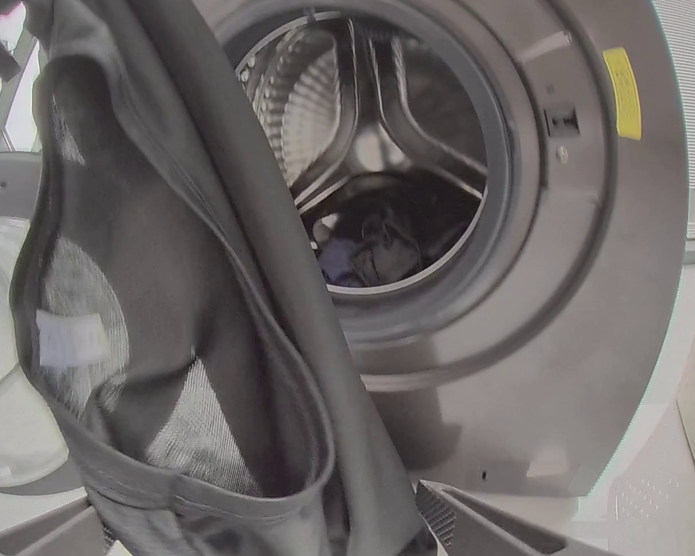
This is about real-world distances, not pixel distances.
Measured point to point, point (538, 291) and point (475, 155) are 12.0 inches apart.
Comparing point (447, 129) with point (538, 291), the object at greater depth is point (447, 129).
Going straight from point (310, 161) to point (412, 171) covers 7.0 inches.
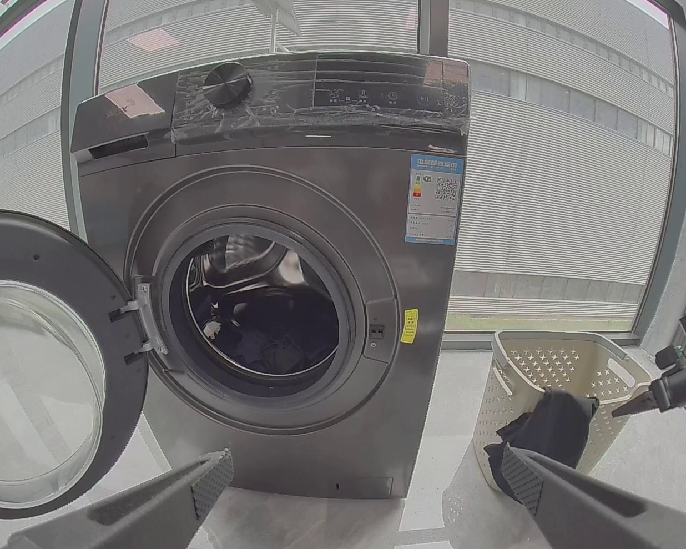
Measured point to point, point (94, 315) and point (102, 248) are 4.8 inches apart.
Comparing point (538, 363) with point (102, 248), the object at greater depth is point (538, 363).
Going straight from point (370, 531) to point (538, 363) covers 24.0 inches.
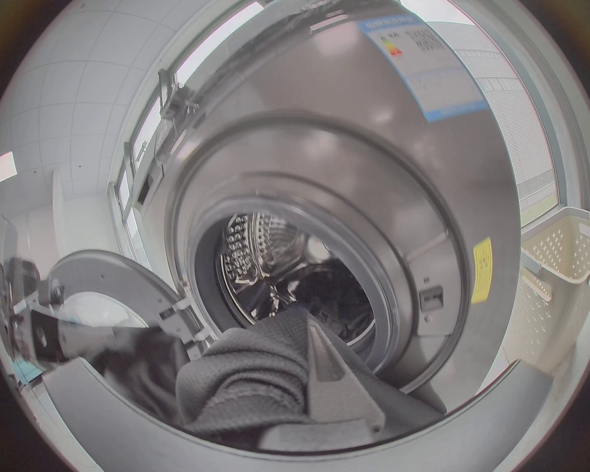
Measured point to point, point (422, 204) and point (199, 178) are 9.3 inches apart.
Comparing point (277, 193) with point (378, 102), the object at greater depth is point (277, 193).
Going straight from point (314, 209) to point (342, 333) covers 10.7 inches.
